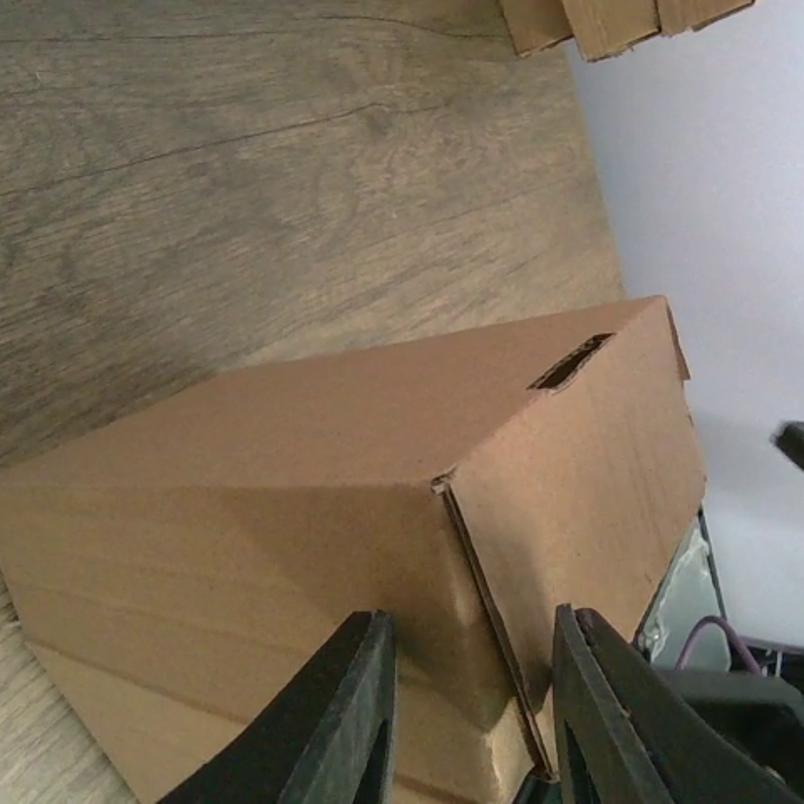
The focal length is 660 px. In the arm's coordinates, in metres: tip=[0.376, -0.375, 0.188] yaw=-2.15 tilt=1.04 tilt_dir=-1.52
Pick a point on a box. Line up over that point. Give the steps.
Box: at (469, 481)
Where the gripper would land: (474, 646)
Error right in the image ≈ -0.009 m
Error up in the image ≈ 0.024 m
Image right, in the arm's axes = (cos(yaw), sin(yaw)) = (cos(-2.15), sin(-2.15)) = (-0.547, -0.837)
Image up, in the arm's axes = (-sin(yaw), cos(yaw)) = (0.837, -0.547)
Move = error right × image right + error up × image up = -0.009 × (-0.547, -0.837) + 0.024 × (0.837, -0.547) = (0.025, -0.006) m
New position = tip + move = (0.376, -0.375) + (0.025, -0.006) = (0.401, -0.381) m
Length of the move = √(0.025² + (-0.006)²) = 0.026 m
Lined up before the move (within 0.02 m)? 0.026 ≥ 0.02, so no
